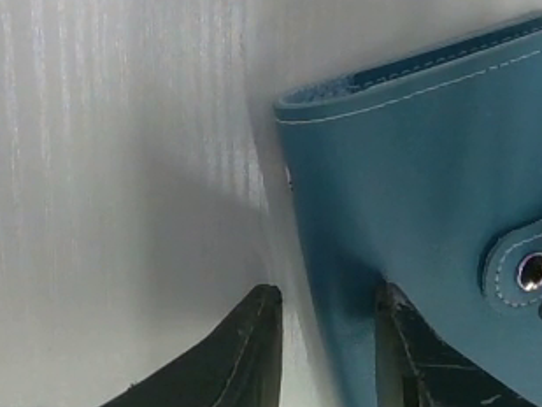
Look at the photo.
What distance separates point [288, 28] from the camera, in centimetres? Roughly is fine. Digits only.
14
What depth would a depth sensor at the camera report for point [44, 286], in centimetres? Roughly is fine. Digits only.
13
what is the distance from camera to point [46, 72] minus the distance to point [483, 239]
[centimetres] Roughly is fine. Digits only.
-3
